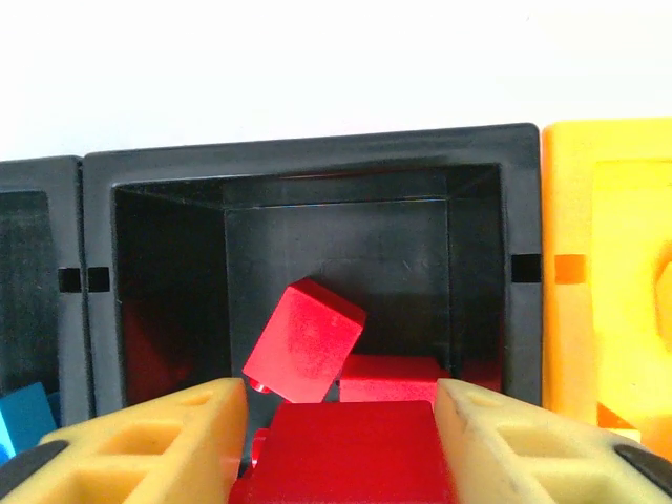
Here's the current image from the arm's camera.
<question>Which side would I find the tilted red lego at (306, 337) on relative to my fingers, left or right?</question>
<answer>Left, as far as I can tell.</answer>
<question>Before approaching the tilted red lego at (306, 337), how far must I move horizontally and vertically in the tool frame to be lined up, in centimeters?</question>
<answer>Go 1.2 cm left and 2.3 cm down.</answer>
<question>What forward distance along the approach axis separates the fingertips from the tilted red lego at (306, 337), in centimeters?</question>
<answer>Something like 5.2 cm.</answer>
